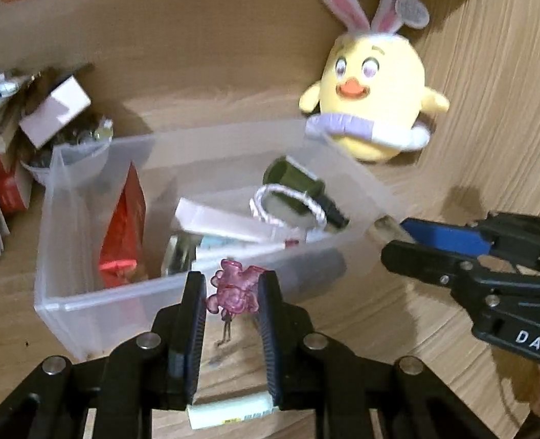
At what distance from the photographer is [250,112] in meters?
0.43

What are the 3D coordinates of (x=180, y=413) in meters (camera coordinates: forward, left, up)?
(0.166, 0.053, -0.125)

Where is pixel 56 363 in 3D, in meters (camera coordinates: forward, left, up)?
(0.061, 0.053, -0.039)

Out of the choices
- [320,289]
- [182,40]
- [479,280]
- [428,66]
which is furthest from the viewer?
[428,66]

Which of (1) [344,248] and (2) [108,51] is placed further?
(2) [108,51]

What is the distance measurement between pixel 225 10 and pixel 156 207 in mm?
249

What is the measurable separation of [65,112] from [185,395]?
0.922ft

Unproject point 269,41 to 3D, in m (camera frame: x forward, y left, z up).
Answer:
(0.371, -0.005, 0.236)

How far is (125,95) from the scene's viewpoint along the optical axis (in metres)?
0.33

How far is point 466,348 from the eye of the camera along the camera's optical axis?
0.23 m

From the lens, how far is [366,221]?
27.3 cm

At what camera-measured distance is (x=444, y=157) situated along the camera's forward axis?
401 mm

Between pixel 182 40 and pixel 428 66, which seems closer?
pixel 182 40

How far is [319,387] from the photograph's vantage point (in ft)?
0.23

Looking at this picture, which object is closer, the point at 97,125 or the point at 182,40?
the point at 97,125

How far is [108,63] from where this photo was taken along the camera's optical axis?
0.29m

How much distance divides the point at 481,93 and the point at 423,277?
1.053 ft

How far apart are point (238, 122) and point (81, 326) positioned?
355mm

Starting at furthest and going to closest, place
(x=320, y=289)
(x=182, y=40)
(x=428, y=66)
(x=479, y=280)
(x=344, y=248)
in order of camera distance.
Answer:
(x=428, y=66) → (x=182, y=40) → (x=320, y=289) → (x=344, y=248) → (x=479, y=280)

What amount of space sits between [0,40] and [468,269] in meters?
0.44

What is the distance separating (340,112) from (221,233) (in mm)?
222

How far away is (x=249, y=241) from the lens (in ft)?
0.88

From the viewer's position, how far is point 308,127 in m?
0.33
